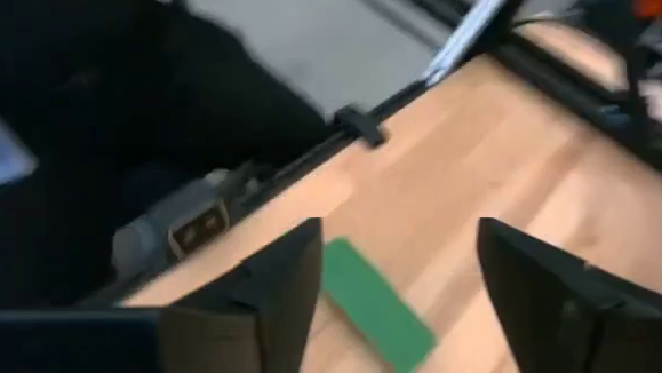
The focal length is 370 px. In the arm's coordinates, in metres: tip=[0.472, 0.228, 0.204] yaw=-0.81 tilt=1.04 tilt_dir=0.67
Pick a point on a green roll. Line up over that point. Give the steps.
Green roll: at (373, 303)
Going straight down, the gripper lands at: (333, 367)
Gap right in the image ≈ 0.024 m
Gap up in the image ≈ 0.037 m
Image right, in the arm's axes = (cos(yaw), sin(yaw)) = (cos(-0.81), sin(-0.81)) = (0.689, -0.724)
Image up, in the arm's axes = (-sin(yaw), cos(yaw)) = (0.724, 0.689)
Move = gap right · image right + gap up · image up = 0.024 · (0.689, -0.724) + 0.037 · (0.724, 0.689) = (0.043, 0.008) m
New position = tip + move = (0.472, 0.228) + (0.043, 0.008) = (0.515, 0.236) m
Length of the move = √(0.043² + 0.008²) = 0.044 m
Lined up before the move (within 0.02 m)? 0.044 ≥ 0.02, so no
